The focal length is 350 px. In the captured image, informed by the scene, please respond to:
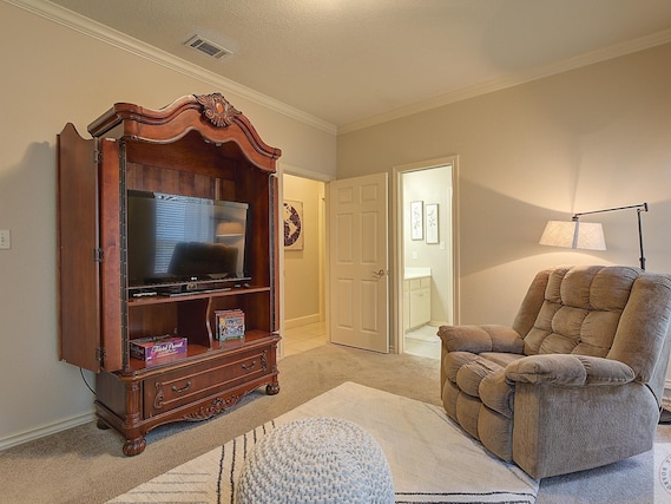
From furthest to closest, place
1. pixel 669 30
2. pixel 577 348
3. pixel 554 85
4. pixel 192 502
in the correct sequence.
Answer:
pixel 554 85, pixel 669 30, pixel 577 348, pixel 192 502

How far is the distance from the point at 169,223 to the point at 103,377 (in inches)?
42.7

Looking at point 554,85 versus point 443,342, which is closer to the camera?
point 443,342

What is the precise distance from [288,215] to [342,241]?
134cm

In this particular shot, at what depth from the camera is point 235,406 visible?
2.70 m

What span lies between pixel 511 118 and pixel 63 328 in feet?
12.9

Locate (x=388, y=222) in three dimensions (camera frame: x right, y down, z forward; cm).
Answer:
(62, -34, 406)

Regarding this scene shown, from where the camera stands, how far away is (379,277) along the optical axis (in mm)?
4058

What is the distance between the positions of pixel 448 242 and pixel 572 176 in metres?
2.43

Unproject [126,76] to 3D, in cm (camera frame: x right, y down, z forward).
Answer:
(-157, -132, 268)

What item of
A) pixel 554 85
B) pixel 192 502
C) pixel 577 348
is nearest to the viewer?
pixel 192 502

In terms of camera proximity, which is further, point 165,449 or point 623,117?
point 623,117

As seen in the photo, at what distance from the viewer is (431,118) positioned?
3.75m

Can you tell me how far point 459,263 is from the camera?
3561mm

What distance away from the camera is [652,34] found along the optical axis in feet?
8.33

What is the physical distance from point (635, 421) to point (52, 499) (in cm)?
288

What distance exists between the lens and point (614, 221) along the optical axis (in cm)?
274

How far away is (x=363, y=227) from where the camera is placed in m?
4.20

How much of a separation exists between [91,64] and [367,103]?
245 centimetres

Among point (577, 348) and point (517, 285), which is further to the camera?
point (517, 285)

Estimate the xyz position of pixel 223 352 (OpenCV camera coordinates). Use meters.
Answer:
(-0.80, 0.72, 2.53)

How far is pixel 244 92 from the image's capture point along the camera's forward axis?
347 cm

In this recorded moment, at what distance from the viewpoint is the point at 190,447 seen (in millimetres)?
2129
